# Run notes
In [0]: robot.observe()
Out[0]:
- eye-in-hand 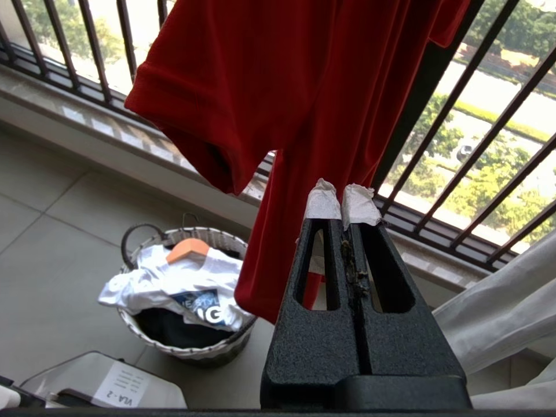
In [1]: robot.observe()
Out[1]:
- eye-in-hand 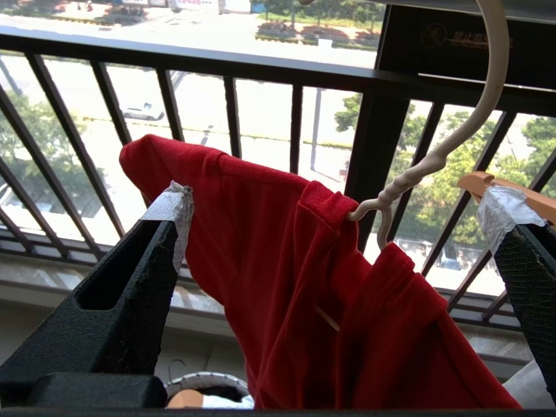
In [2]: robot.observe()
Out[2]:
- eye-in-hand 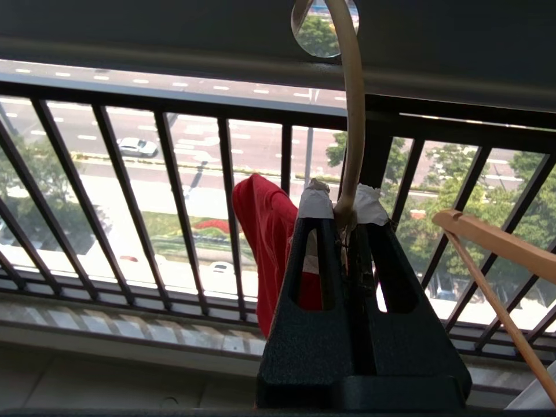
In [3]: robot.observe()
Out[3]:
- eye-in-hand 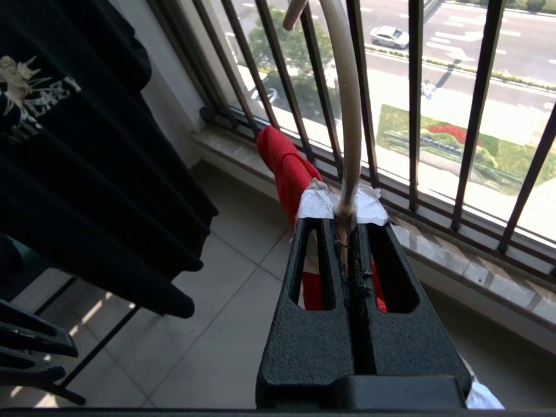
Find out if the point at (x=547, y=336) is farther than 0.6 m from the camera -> Yes.
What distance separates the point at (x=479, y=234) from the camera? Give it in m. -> That's 0.920 m.
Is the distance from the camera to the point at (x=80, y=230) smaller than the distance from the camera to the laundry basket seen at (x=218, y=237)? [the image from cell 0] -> No.
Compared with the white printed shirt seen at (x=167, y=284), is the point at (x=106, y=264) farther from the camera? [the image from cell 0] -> Yes.
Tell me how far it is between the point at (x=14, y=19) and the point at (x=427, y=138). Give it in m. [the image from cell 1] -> About 0.790 m.
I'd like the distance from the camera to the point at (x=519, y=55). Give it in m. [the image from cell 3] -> Depth: 0.555 m.
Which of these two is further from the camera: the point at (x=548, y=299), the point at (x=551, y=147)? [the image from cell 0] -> I think the point at (x=551, y=147).
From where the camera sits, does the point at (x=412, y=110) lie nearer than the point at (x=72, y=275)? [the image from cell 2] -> Yes.
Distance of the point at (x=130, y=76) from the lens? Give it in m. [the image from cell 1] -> Estimated at 0.751 m.
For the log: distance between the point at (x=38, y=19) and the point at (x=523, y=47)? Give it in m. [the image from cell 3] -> About 0.756 m.
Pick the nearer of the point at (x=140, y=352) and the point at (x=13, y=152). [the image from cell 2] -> The point at (x=13, y=152), by the look of it.
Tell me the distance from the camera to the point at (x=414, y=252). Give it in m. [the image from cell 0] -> 1.157 m or so.
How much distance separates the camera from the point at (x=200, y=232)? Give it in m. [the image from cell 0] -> 1.060 m or so.
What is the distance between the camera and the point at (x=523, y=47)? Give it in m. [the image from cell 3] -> It's about 0.542 m away.
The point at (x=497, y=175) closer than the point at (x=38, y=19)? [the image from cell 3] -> No.
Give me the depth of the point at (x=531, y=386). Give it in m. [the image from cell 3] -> Approximately 0.929 m.
